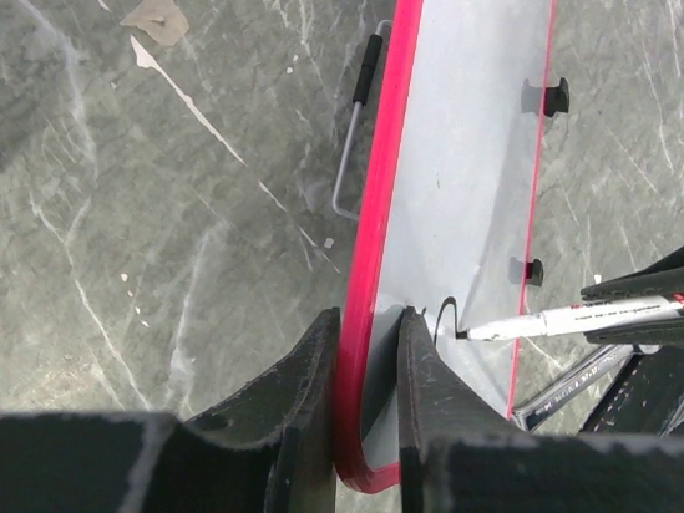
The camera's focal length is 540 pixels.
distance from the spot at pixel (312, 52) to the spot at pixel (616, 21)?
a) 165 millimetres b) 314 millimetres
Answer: b) 314 millimetres
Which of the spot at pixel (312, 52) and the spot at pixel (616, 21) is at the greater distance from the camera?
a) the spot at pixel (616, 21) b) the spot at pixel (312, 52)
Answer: a) the spot at pixel (616, 21)
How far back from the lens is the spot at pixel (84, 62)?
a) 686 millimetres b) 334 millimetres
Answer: b) 334 millimetres
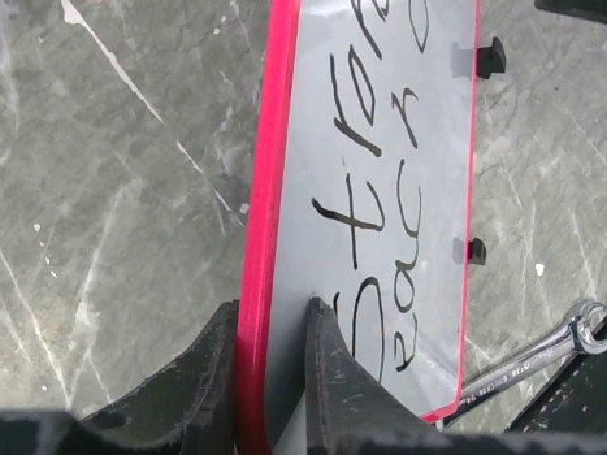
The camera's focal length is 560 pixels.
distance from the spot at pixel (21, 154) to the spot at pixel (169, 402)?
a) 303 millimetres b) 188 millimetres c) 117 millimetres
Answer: a) 303 millimetres
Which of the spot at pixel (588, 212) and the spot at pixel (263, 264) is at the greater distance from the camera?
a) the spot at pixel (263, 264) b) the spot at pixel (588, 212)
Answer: b) the spot at pixel (588, 212)
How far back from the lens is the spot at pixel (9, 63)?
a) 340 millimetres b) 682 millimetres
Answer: a) 340 millimetres
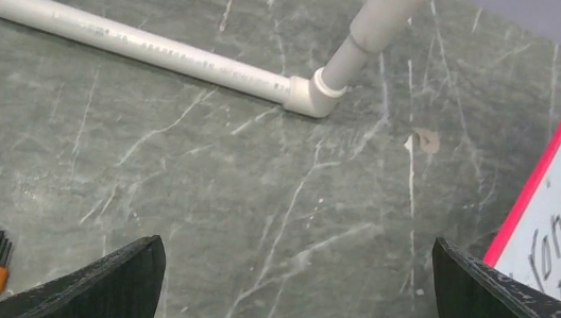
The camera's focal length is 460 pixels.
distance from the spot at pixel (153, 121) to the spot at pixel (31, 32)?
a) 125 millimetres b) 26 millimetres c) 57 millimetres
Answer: a) 125 millimetres
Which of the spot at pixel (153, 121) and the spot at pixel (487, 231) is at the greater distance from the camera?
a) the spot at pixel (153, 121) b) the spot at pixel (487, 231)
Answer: b) the spot at pixel (487, 231)
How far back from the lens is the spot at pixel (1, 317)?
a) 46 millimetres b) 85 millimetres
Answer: b) 85 millimetres
